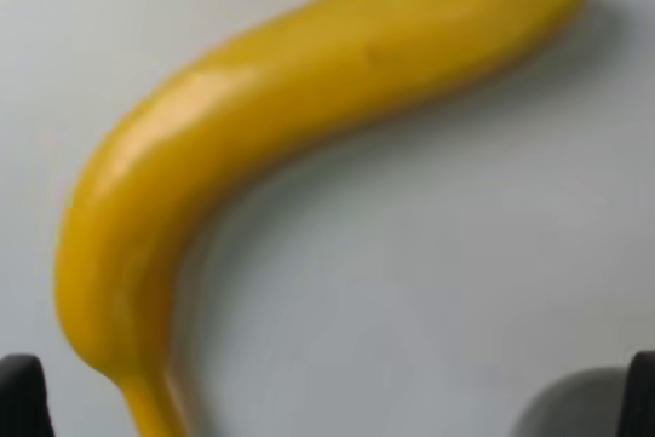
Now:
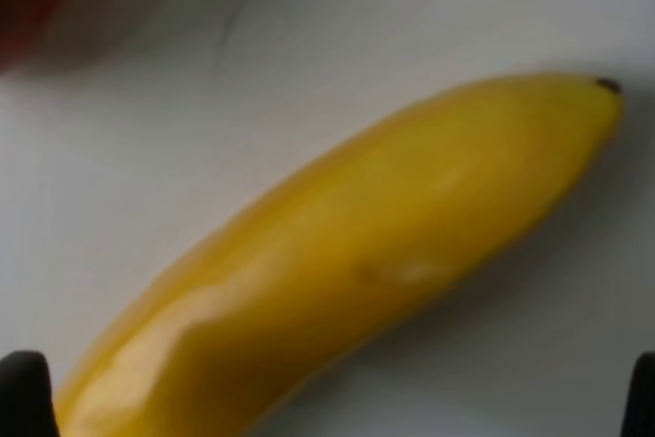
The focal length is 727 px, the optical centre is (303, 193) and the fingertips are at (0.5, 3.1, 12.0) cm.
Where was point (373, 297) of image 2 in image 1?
[371, 76]
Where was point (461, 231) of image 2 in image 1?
[442, 46]
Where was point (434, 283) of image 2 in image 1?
[414, 79]
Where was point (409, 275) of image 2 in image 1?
[400, 67]
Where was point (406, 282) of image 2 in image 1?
[397, 71]
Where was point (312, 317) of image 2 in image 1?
[325, 79]
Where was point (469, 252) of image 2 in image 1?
[443, 63]
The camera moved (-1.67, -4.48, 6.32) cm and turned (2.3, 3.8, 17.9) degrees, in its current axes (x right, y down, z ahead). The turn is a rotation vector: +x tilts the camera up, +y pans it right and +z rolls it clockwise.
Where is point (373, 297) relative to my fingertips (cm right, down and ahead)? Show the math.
Same point in image 1: (371, 76)
Lens distortion: small
Without the rotation = (371, 76) rotated by (-2.3, -3.8, -17.9) degrees = (289, 98)
Parallax in y = 98 − 297 = -199 px
Pixels from centre = 98 − 193 = -95 px
Depth = (focal length × move down − pixels from centre × move ahead) / parallax = (727 × (-4.48) − (-95) × 6.32) / (-199) = (-3256.96 − (-600.4)) / (-199) = -2656.56 / (-199) = 13.3 cm
Right of the camera = (x − centre x) × depth / focal length = (373 − 303) × 13.3 / 727 = 1.3 cm
Down from the camera = (y − centre y) × depth / focal length = (297 − 193) × 13.3 / 727 = 1.9 cm
Offset = (right, down, depth) − fingertips = (1.3, 1.9, 13.3) − (0.5, 3.1, 12.0) = (0.8, -1.2, 1.3) cm
Between the fingers? no
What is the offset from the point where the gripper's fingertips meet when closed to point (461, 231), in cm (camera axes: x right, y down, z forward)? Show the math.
Same point in image 1: (442, 46)
Lens distortion: small
Without the rotation = (442, 46) rotated by (-2.3, -3.8, -17.9) degrees = (346, 49)
Parallax in y = 49 − 231 = -182 px
Pixels from centre = 49 − 193 = -144 px
Depth = (focal length × move down − pixels from centre × move ahead) / parallax = (727 × (-4.48) − (-144) × 6.32) / (-182) = (-3256.96 − (-910.08)) / (-182) = -2346.88 / (-182) = 12.9 cm
Right of the camera = (x − centre x) × depth / focal length = (461 − 303) × 12.9 / 727 = 2.8 cm
Down from the camera = (y − centre y) × depth / focal length = (231 − 193) × 12.9 / 727 = 0.7 cm
Offset = (right, down, depth) − fingertips = (2.8, 0.7, 12.9) − (0.5, 3.1, 12.0) = (2.3, -2.4, 0.9) cm
Between the fingers? no
